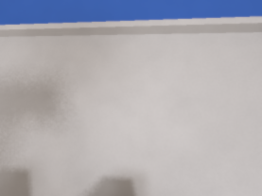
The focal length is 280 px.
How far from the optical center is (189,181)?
133 mm

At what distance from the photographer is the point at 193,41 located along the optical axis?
0.515 ft

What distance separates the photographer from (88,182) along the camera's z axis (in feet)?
0.457

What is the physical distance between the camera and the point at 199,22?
0.494 ft

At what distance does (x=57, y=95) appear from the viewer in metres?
0.159

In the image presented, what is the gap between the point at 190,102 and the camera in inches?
5.73

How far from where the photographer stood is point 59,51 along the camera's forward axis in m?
0.169

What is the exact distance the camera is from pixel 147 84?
0.500 feet

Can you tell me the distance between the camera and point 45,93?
161 millimetres
